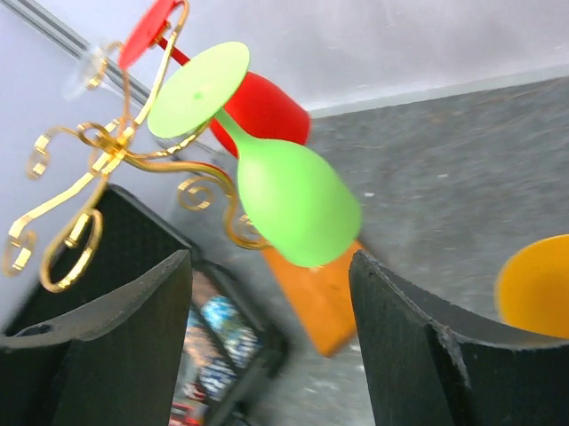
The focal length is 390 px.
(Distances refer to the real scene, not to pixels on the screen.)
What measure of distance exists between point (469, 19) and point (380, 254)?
295 mm

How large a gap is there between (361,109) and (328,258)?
373mm

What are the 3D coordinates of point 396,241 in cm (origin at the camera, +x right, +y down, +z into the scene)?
(13.8, 3.6, 47.7)

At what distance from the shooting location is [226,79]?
213mm

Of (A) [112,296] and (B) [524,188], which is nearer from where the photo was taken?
(A) [112,296]

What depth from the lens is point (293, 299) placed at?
1.660 ft

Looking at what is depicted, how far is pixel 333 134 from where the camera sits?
62.7 cm

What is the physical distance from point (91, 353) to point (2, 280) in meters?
0.76

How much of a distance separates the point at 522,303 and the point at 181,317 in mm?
214

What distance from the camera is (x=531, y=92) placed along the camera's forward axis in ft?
1.50

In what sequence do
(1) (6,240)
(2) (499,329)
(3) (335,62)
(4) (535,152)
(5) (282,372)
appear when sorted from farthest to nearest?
(1) (6,240), (3) (335,62), (5) (282,372), (4) (535,152), (2) (499,329)

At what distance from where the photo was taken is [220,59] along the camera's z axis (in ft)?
0.75

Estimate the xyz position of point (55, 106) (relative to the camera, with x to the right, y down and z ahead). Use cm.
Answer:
(-43.4, -20.1, 71.3)

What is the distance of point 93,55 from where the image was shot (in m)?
0.36

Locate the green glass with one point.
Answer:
[291, 200]

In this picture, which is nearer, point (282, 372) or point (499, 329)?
point (499, 329)

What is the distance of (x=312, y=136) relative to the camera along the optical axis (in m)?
0.66

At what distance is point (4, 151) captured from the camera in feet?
2.16
